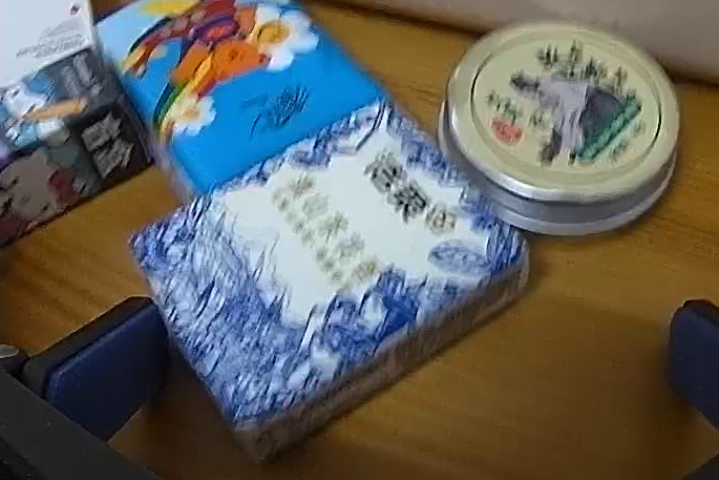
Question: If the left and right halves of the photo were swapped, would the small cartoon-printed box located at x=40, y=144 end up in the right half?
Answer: yes

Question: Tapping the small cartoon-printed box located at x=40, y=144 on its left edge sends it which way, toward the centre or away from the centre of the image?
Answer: toward the centre

